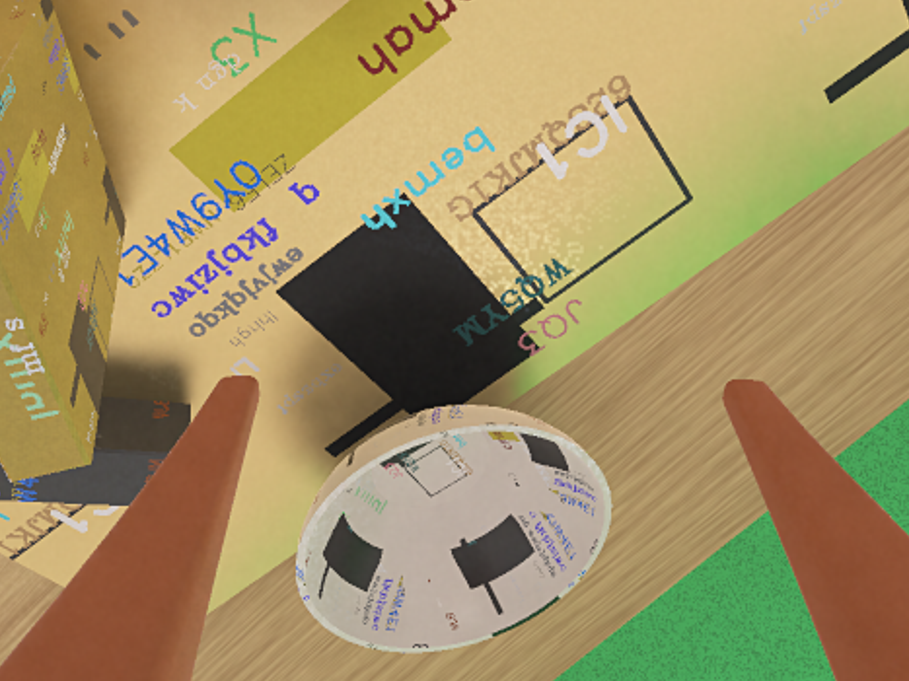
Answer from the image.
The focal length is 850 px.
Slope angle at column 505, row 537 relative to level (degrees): 48 deg
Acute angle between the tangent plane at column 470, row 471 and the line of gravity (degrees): 89 deg
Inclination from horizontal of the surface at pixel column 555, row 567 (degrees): 69 deg
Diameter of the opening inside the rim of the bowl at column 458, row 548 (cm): 9.7 cm
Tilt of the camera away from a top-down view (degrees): 40 deg
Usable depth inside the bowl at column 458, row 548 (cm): 3.7 cm
